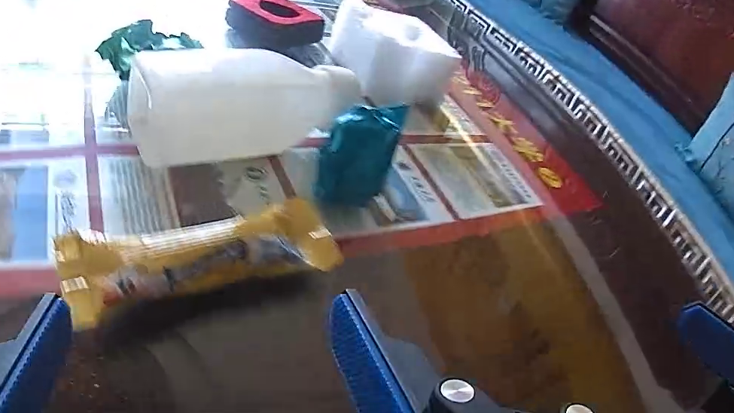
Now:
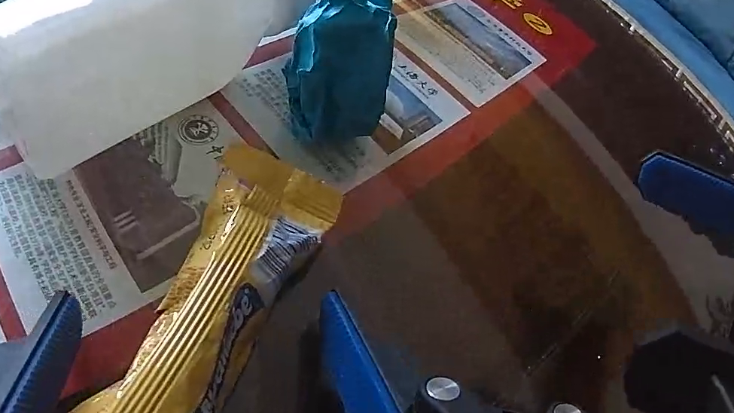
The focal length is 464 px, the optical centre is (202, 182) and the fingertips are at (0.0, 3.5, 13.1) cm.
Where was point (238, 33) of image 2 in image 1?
[298, 120]
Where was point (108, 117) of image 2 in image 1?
[200, 145]
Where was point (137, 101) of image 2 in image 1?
[220, 141]
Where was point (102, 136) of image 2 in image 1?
[192, 155]
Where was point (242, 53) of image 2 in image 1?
[298, 134]
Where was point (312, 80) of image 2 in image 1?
[333, 158]
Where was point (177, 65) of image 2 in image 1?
[252, 128]
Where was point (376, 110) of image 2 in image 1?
[369, 187]
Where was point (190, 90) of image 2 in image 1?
[255, 146]
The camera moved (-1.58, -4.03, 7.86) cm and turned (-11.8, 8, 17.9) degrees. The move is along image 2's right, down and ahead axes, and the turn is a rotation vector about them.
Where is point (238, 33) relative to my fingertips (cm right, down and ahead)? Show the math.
Same point in image 1: (298, 120)
Lens distortion: small
With the camera's turn undone = (298, 120) rotated by (11.8, -8, -17.9) degrees = (196, 4)
Shift in x = 196 - 238 = -42 px
Pixels from centre = 196 - 202 = -6 px
Depth = (focal length * move right - pixels from centre * move ahead) / shift = (464 * (-1.58) - (-6) * 7.86) / (-42) = (-733.12 - (-47.16)) / (-42) = -685.96 / (-42) = 16.3 cm
Right of the camera ~ 1.3 cm
Down from the camera ~ -5.4 cm
From the fingertips = (right, down, depth) - fingertips = (1.3, -5.4, 16.3) - (0.0, 3.5, 13.1) = (1.3, -8.9, 3.2) cm
Between the fingers? no
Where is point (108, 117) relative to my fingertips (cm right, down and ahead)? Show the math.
Same point in image 1: (200, 145)
Lens distortion: small
With the camera's turn undone = (200, 145) rotated by (11.8, -8, -17.9) degrees = (107, 59)
Shift in y = 59 - 117 = -58 px
Pixels from centre = 59 - 182 = -123 px
Depth = (focal length * move down - pixels from centre * move ahead) / shift = (464 * (-4.03) - (-123) * 7.86) / (-58) = (-1869.92 - (-966.78)) / (-58) = -903.14 / (-58) = 15.6 cm
Right of the camera = (x - centre x) * depth / focal length = (108 - 202) * 15.6 / 464 = -3.2 cm
Down from the camera = (y - centre y) * depth / focal length = (117 - 182) * 15.6 / 464 = -2.2 cm
From the fingertips = (right, down, depth) - fingertips = (-3.2, -2.2, 15.6) - (0.0, 3.5, 13.1) = (-3.2, -5.7, 2.5) cm
Between the fingers? no
